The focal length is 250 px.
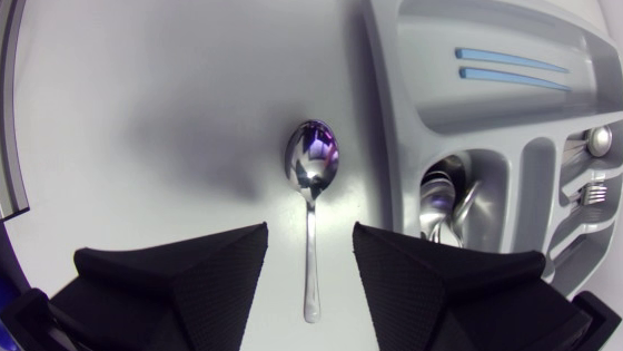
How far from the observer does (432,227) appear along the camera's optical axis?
0.134 meters

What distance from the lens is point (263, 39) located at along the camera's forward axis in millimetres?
120

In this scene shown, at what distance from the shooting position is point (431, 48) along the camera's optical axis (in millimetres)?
126

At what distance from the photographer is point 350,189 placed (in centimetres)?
14.2

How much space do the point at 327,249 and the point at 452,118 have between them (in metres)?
0.109

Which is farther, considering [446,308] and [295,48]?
[295,48]

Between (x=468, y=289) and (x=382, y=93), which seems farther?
(x=382, y=93)

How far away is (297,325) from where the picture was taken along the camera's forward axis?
16.0 centimetres

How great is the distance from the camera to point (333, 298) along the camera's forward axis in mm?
157

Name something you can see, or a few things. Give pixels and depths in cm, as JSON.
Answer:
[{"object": "drawer tray", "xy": [385, 109], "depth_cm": 10.8}, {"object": "spoon", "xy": [310, 221], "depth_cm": 14.3}]

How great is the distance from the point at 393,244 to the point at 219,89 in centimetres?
11.2

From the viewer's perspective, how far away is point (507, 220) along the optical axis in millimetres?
114

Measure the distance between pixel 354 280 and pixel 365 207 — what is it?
51 mm

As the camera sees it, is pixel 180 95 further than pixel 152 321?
Yes

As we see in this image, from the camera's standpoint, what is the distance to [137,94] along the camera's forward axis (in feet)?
0.387

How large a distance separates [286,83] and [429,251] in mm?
104

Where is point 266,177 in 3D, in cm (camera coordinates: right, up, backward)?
(-2.4, -0.1, -13.6)

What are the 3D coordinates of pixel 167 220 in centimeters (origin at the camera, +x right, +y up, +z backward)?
(-8.8, -2.8, -13.5)
